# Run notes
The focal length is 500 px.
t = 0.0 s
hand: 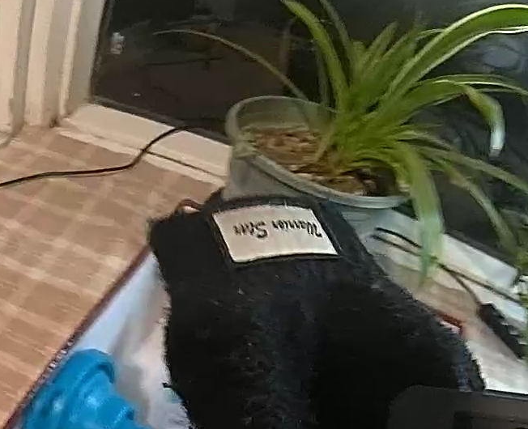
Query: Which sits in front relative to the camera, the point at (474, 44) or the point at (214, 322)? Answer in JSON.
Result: {"estimate": "point at (214, 322)"}
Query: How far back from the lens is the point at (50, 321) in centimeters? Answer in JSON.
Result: {"estimate_cm": 31.6}
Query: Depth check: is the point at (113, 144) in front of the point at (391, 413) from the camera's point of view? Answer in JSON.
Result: {"estimate": false}
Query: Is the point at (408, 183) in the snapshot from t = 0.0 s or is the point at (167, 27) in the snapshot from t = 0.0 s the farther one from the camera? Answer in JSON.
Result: {"estimate": "point at (167, 27) in the snapshot from t = 0.0 s"}
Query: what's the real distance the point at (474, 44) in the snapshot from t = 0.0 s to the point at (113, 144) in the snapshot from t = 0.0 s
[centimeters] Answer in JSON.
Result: {"estimate_cm": 37.5}
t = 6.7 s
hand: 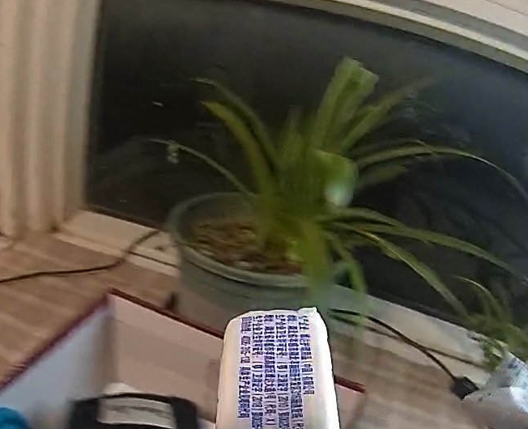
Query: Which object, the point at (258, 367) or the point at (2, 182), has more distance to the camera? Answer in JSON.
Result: {"estimate": "point at (2, 182)"}
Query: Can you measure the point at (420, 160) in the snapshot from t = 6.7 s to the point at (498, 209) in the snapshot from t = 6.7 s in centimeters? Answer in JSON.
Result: {"estimate_cm": 9.3}
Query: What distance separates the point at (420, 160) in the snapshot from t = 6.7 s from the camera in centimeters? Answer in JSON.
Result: {"estimate_cm": 46.8}
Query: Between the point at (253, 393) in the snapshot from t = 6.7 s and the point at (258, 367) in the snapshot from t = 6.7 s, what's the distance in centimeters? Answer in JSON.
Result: {"estimate_cm": 0.7}
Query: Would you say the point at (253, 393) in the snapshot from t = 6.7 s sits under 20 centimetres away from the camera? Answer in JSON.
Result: {"estimate": true}
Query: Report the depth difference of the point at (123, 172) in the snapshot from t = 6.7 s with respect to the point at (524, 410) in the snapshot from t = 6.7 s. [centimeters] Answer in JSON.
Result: {"estimate_cm": 43.2}
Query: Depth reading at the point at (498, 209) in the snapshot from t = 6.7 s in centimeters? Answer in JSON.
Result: {"estimate_cm": 46.2}
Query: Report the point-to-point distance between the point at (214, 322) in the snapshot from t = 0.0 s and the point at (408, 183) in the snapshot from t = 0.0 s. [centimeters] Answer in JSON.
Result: {"estimate_cm": 19.6}
